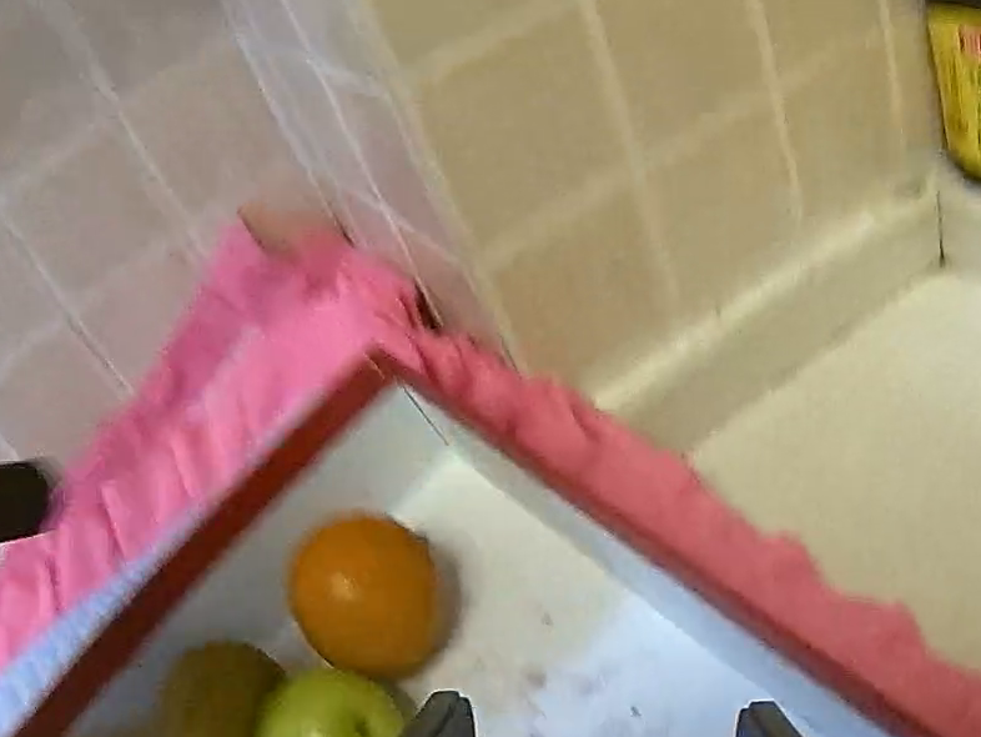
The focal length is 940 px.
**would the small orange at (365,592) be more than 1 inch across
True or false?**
true

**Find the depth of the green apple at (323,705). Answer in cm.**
28.5 centimeters

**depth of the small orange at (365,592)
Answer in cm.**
29.9 centimeters

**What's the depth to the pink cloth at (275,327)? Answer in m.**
0.442 meters

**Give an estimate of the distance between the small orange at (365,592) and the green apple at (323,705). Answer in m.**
0.040 meters

